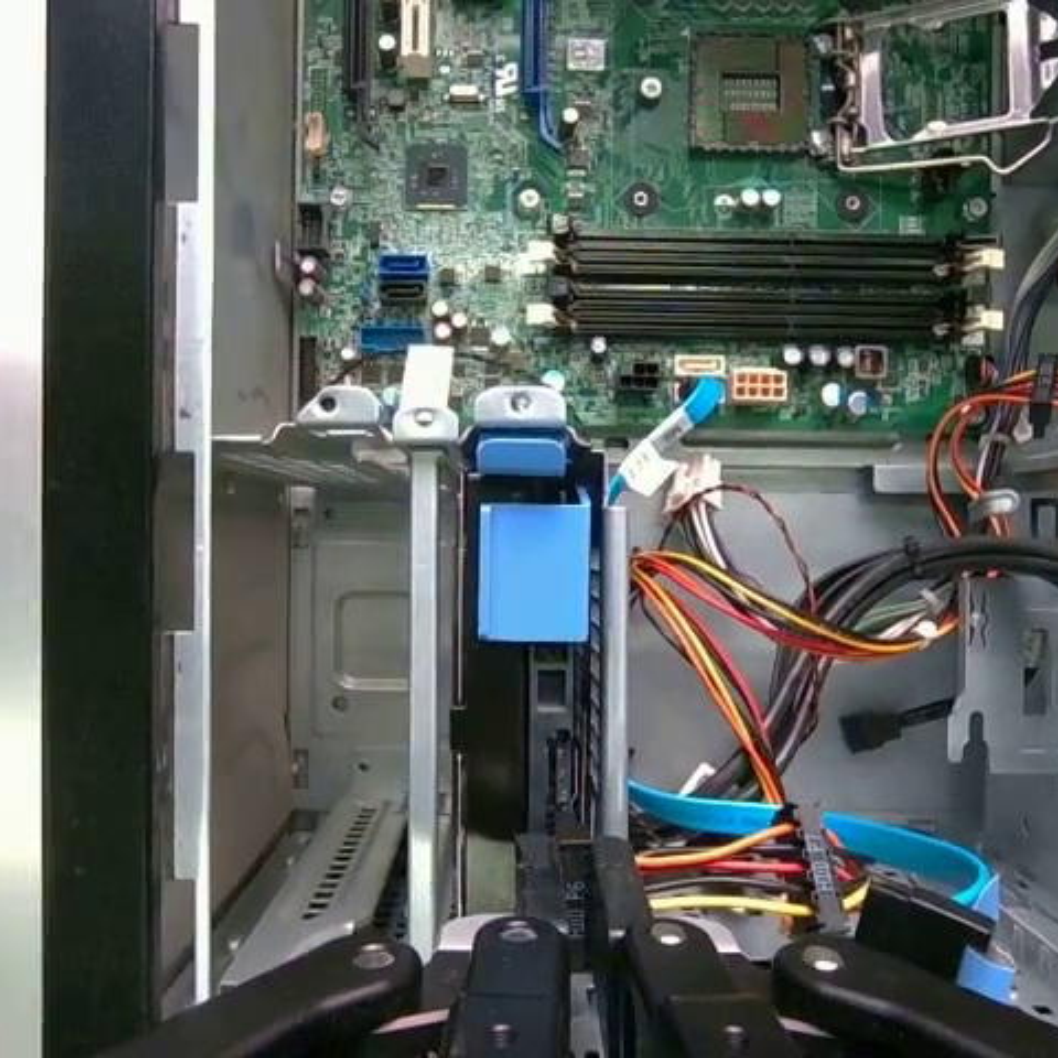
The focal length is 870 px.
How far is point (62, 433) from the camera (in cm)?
14.8
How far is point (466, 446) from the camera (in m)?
0.167
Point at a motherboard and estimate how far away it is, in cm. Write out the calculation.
Location: (591, 197)
Endpoints: (298, 218), (992, 218)
Span in pixels = 992 − 298 = 694 px
Real span ≈ 24.4 cm
Depth = focal length × real span / span in pixels = 870 × 24.4 / 694 = 30.6 cm
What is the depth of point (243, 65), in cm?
25.6
